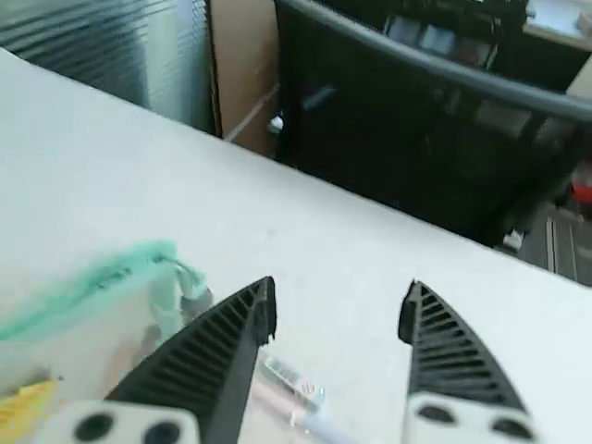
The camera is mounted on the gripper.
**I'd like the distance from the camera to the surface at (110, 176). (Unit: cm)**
49.3 centimeters.

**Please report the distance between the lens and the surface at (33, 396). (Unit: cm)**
27.0 centimeters.

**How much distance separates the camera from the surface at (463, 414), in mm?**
81 millimeters.

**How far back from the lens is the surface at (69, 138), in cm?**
52.7 centimeters.

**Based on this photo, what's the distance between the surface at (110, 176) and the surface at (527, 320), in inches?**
19.4 inches.

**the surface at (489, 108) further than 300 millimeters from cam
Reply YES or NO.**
YES.

